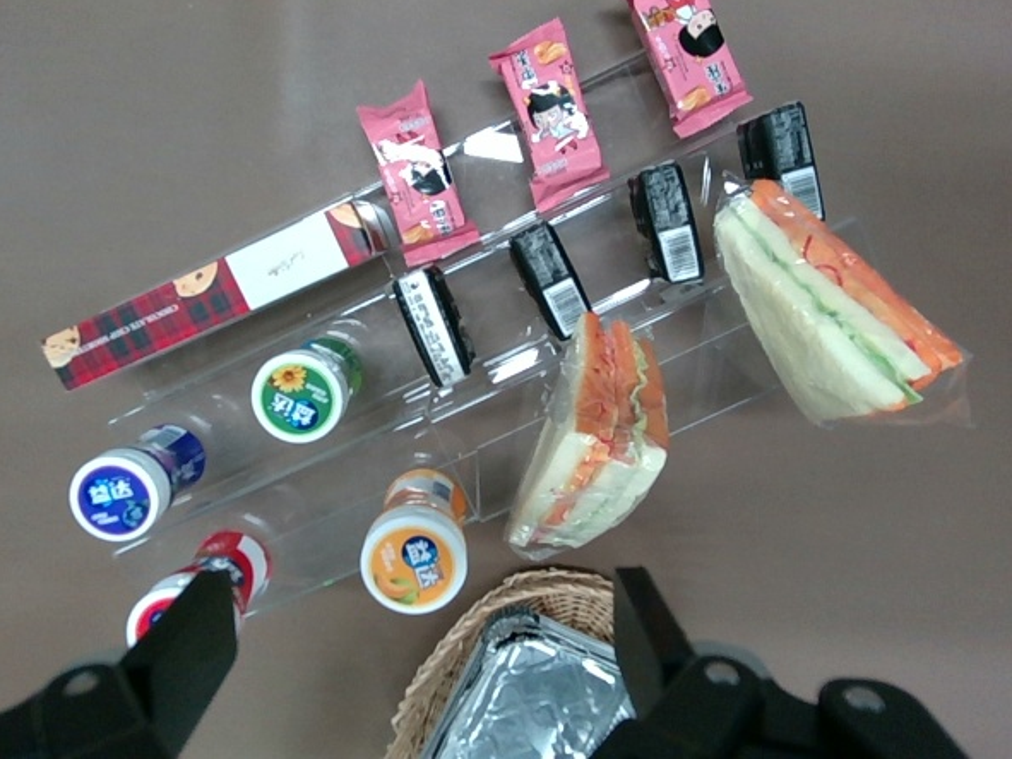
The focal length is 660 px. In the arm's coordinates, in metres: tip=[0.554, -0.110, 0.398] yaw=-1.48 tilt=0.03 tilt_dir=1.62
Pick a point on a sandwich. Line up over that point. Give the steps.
Sandwich: at (853, 352)
Where the gripper would land: (476, 351)
Offset right in the image ≈ 0.187 m
Offset up in the image ≈ 0.027 m
Image right, in the arm's axes = (cos(yaw), sin(yaw)) = (cos(-1.48), sin(-1.48)) = (0.091, -0.996)
Image up, in the arm's axes = (-sin(yaw), cos(yaw)) = (0.996, 0.091)
Move = offset right · image right + offset up · image up = 0.187 · (0.091, -0.996) + 0.027 · (0.996, 0.091) = (0.044, -0.184) m
Target = tip + move = (0.554, -0.110) + (0.044, -0.184) = (0.598, -0.294) m
Length of the move = √(0.044² + (-0.184)²) = 0.189 m
Already lined up (within 0.02 m)? 0.189 ≥ 0.02, so no
